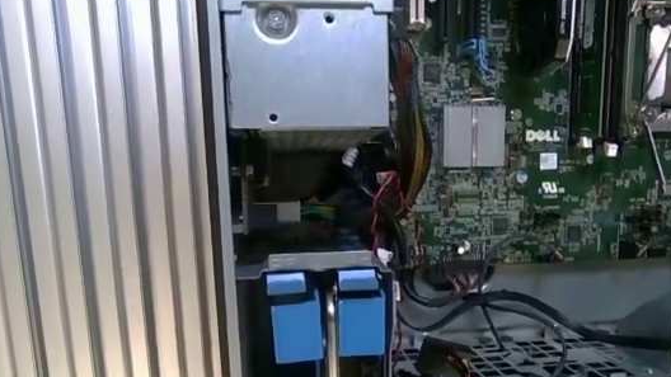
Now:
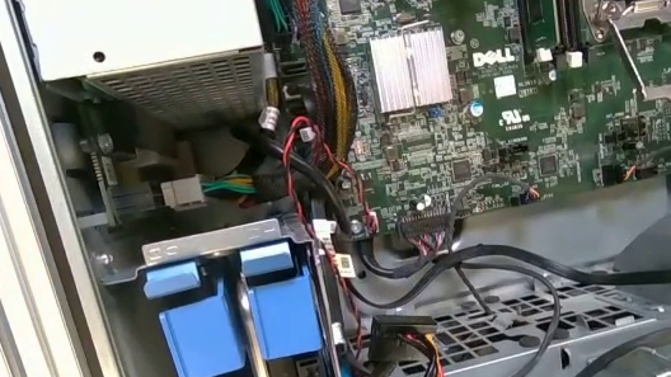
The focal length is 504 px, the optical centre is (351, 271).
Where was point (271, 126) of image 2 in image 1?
[350, 163]
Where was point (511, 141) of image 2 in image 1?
[546, 207]
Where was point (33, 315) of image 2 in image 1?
[117, 285]
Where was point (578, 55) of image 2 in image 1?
[614, 146]
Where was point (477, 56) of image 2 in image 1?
[529, 133]
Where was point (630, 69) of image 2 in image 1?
[656, 165]
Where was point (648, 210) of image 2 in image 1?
[653, 284]
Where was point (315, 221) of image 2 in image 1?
[378, 250]
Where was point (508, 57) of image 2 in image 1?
[555, 138]
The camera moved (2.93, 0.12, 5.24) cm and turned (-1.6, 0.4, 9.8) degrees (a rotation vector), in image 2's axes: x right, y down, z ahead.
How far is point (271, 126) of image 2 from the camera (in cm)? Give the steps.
Same point in image 1: (350, 163)
Lens distortion: small
Without the rotation = (350, 163) rotated by (1.6, -0.4, -9.8) degrees = (327, 150)
Shift in x = 327 - 271 = 56 px
Pixels from centre = 327 - 351 = -24 px
Depth = (focal length · move right - pixels from centre · move ahead) / shift = (504 · 2.93 - (-24) · 5.24) / 56 = (1476.72 - (-125.76)) / 56 = 1602.48 / 56 = 28.6 cm
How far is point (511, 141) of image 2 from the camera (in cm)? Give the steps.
Same point in image 1: (546, 207)
Lens distortion: small
Without the rotation = (546, 207) rotated by (1.6, -0.4, -9.8) degrees = (528, 161)
Shift in y = 161 - 141 = 20 px
Pixels from centre = 161 - 271 = -110 px
Depth = (focal length · move down - pixels from centre · move ahead) / shift = (504 · 0.12 - (-110) · 5.24) / 20 = (60.48 - (-576.4)) / 20 = 636.88 / 20 = 31.8 cm
